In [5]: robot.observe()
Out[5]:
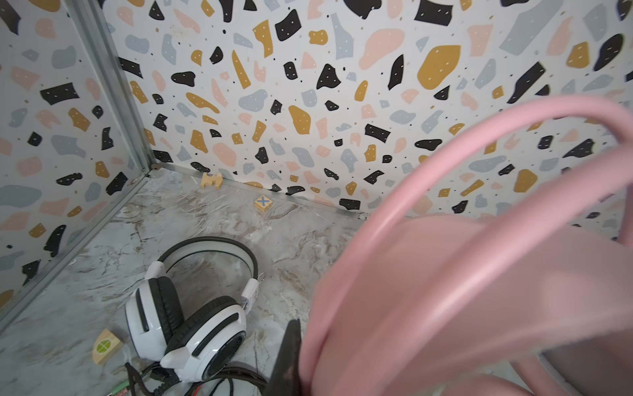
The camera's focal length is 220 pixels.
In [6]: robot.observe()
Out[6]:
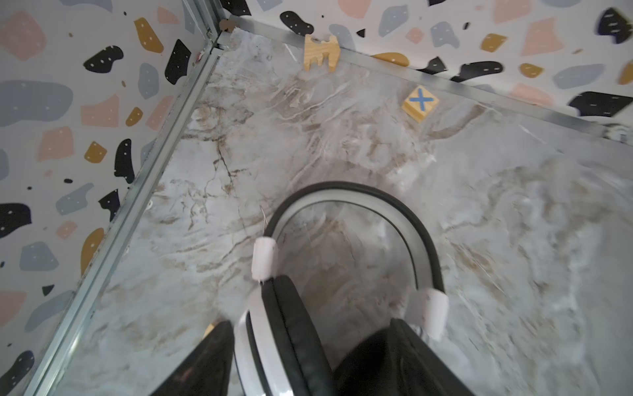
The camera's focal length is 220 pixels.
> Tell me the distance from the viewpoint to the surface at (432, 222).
About 25 cm
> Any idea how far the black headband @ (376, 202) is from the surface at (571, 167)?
About 24 cm
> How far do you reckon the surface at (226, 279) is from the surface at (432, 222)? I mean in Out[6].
About 23 cm
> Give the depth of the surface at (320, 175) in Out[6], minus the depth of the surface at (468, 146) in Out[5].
21 cm
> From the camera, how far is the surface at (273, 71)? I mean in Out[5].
About 40 cm
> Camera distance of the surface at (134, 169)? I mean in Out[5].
About 55 cm
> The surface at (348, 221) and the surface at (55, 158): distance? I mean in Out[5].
About 57 cm
